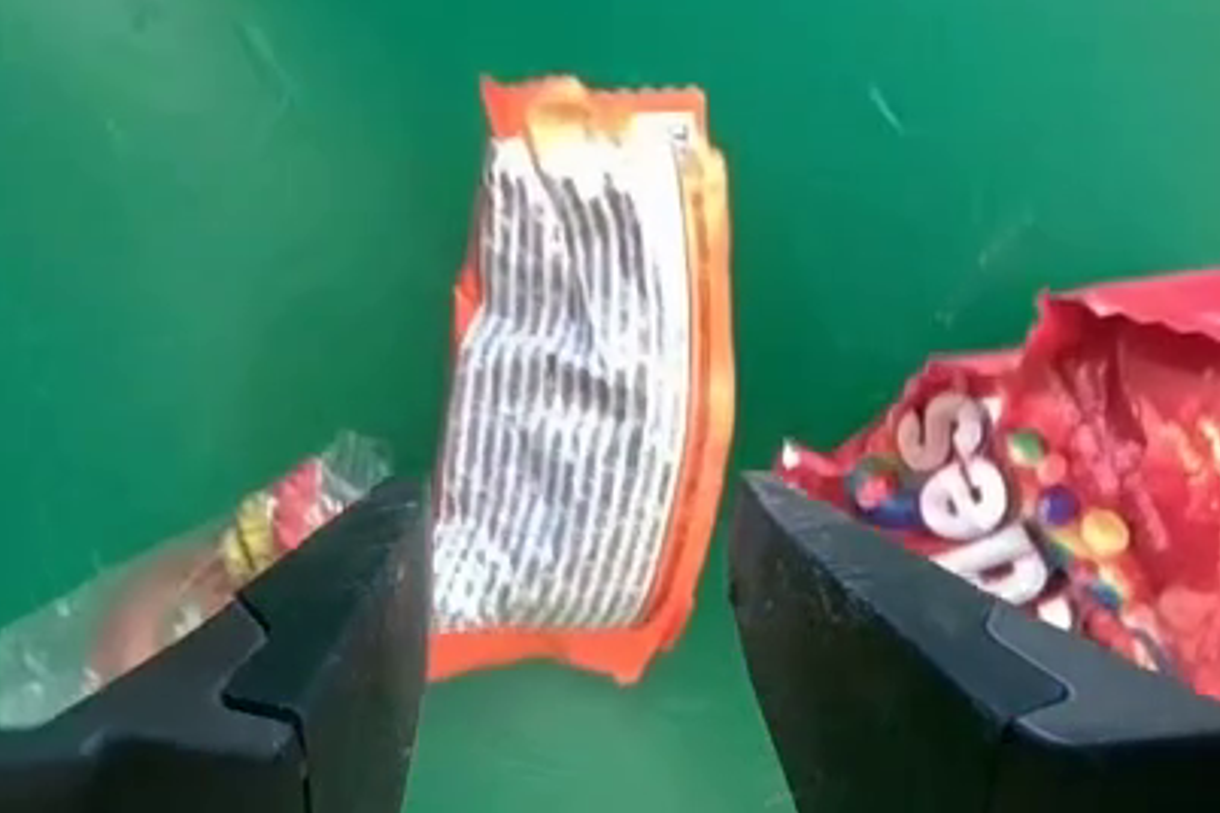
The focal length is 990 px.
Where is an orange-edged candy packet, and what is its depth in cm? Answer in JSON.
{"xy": [587, 398], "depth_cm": 12.4}
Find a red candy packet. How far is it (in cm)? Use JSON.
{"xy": [1124, 505], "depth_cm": 12.1}
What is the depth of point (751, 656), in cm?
9.8
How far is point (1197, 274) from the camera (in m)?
0.12
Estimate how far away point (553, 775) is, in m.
0.14
